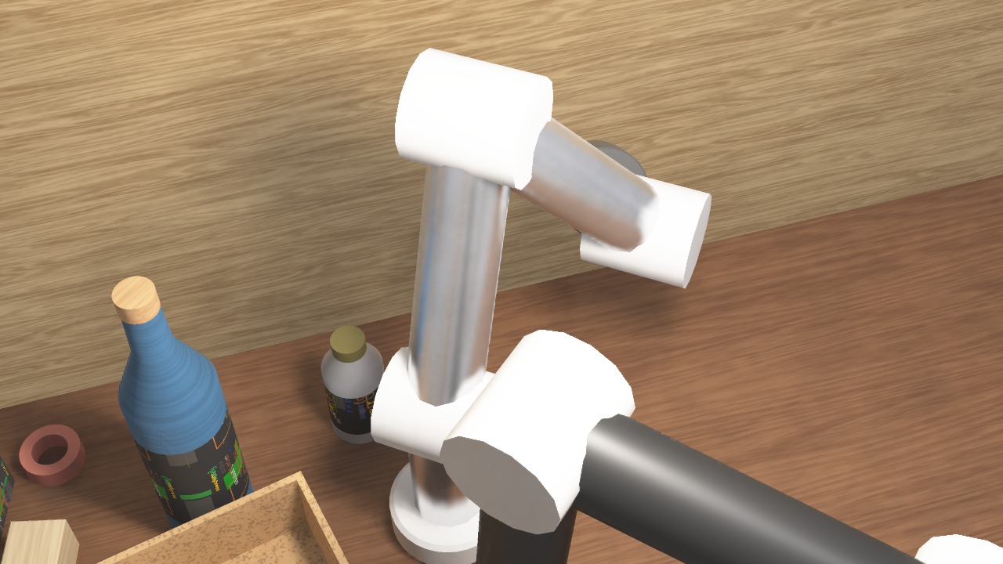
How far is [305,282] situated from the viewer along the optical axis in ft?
5.094

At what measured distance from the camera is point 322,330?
5.345ft

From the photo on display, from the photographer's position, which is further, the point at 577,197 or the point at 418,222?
the point at 418,222

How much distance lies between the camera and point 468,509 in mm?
1078

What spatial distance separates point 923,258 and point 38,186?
2.953ft

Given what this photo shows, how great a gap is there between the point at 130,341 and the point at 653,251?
0.392m

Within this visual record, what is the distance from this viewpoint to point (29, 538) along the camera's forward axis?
1073mm

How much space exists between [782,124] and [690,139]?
4.75 inches

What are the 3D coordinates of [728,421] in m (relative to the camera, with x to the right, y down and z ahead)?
(0.208, 0.128, 1.192)

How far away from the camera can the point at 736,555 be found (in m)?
0.697

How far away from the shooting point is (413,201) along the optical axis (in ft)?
4.926

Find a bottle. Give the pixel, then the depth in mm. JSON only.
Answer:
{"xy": [351, 383], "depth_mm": 1115}

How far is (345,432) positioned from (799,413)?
415mm

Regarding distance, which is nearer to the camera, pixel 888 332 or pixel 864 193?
pixel 888 332

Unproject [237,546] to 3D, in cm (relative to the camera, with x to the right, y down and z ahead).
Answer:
(-22.3, 22.3, 109.8)

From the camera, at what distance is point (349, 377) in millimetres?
1113

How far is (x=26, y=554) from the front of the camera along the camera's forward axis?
3.490 ft

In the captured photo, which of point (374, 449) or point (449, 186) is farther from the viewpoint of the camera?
point (374, 449)
